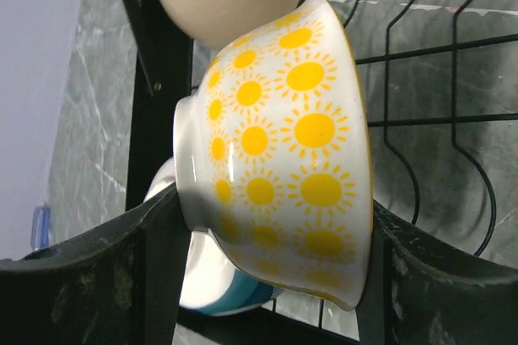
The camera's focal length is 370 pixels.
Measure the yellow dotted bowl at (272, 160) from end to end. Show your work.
Real span ≈ 8.3 cm
Edge pixels: (260, 27), (283, 287)
Apparent span = √((283 - 260)² + (287 - 27)²) = 261 px
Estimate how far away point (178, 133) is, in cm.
11.7
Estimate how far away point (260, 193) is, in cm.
10.1
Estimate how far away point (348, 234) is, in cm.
9.7
